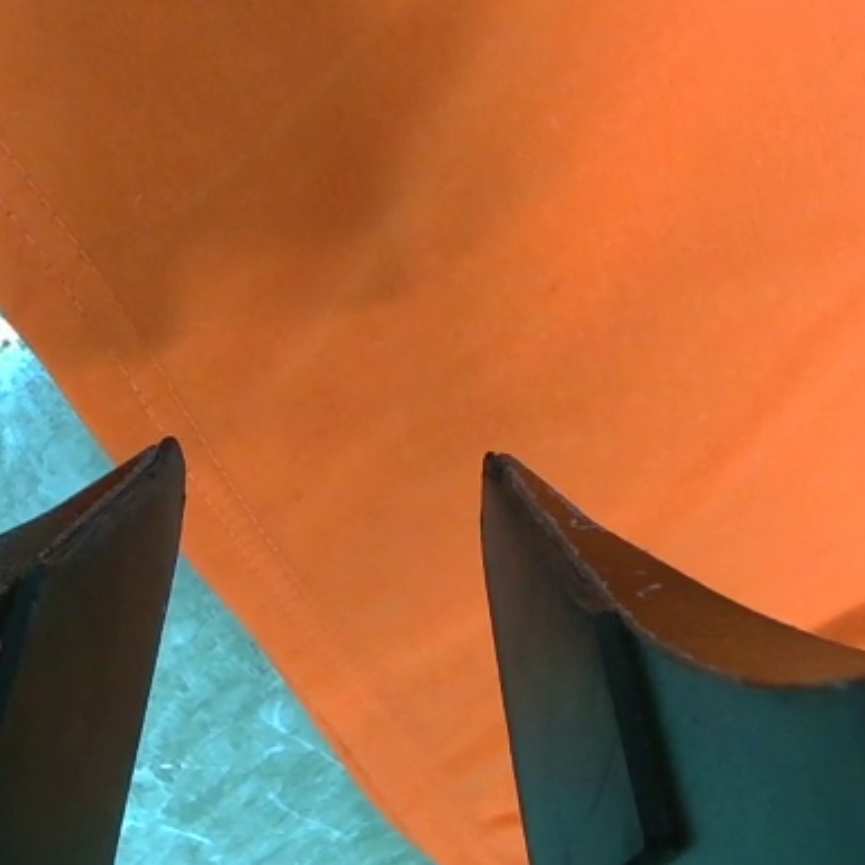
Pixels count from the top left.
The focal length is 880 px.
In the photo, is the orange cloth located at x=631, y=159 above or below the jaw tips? In the photo, the orange cloth located at x=631, y=159 is above the jaw tips.
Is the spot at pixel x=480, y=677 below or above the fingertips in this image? In the image, the spot at pixel x=480, y=677 is below the fingertips.
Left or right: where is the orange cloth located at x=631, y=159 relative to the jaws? To center on the orange cloth, the arm must translate right.
